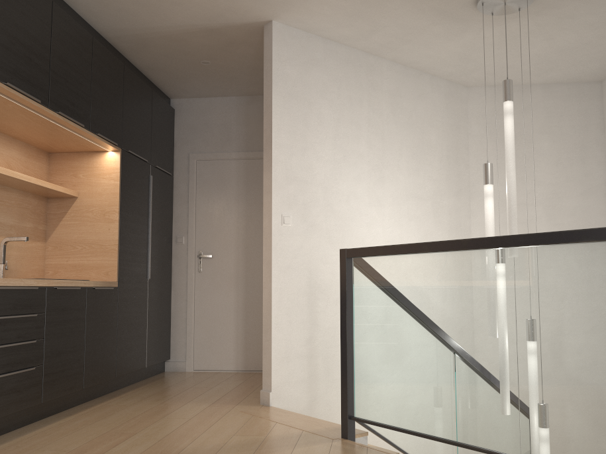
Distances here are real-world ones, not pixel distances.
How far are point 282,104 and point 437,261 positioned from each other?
1.99m

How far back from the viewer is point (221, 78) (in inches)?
212

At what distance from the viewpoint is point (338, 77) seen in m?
4.57

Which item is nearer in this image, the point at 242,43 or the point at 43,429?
the point at 43,429

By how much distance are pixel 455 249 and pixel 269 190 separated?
5.92 ft

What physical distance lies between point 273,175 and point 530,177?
2.67 m

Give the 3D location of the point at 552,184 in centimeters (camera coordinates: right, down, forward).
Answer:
(231, -39, 540)

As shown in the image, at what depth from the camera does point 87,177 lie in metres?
4.66

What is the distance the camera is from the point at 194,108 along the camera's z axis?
591 cm

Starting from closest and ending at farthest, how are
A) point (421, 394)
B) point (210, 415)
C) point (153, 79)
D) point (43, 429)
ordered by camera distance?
point (421, 394) < point (43, 429) < point (210, 415) < point (153, 79)

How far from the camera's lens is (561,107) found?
5464 millimetres

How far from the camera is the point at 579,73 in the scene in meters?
5.25

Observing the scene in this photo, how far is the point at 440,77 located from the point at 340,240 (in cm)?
197

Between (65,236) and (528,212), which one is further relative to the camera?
(528,212)

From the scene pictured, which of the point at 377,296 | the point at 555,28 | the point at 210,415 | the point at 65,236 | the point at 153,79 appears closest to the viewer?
the point at 377,296

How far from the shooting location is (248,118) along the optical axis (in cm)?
583

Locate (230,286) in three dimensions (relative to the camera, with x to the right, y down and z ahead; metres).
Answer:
(-0.70, 0.58, 5.68)

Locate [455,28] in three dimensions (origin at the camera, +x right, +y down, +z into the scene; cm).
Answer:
(112, -147, 433)

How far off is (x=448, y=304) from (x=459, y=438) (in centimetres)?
58

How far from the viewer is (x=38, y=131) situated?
13.4 ft

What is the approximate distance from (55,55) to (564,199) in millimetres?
4367

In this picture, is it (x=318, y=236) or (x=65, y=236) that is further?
(x=65, y=236)

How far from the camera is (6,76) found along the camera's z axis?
323 centimetres
